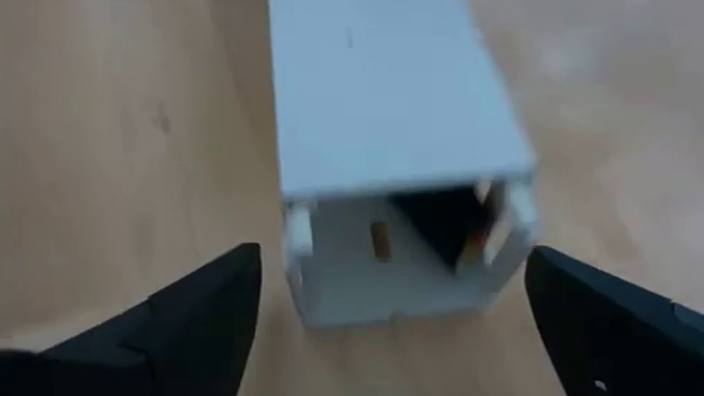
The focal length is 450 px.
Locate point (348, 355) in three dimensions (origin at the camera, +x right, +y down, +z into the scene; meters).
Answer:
(-0.001, 0.044, 0.127)

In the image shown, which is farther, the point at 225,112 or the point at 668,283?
the point at 225,112

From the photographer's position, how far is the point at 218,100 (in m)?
0.18

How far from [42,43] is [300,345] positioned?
0.598 ft

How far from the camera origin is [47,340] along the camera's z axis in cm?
12.8

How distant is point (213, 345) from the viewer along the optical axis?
79 mm

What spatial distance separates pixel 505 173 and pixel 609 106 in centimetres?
11.3

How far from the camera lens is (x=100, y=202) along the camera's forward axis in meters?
0.15

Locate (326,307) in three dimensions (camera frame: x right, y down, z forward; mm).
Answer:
(-7, 32, 131)

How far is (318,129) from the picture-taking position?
4.06 inches

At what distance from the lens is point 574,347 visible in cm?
8.5

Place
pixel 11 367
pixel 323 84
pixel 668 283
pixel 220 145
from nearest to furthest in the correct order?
1. pixel 11 367
2. pixel 323 84
3. pixel 668 283
4. pixel 220 145

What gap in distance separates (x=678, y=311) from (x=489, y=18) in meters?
0.17

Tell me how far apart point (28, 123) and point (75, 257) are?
0.225 feet

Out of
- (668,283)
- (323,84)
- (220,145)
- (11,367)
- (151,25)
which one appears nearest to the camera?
(11,367)

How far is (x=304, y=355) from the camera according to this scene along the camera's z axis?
12.6cm

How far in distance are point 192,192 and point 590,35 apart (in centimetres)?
18.7

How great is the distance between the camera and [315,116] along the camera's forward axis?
10.6cm

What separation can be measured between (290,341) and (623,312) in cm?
8.6

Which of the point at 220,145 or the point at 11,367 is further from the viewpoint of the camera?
the point at 220,145

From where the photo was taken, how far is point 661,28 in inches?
8.19

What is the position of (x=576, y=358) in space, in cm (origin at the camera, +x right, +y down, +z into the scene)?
(4.2, 3.0, 8.5)
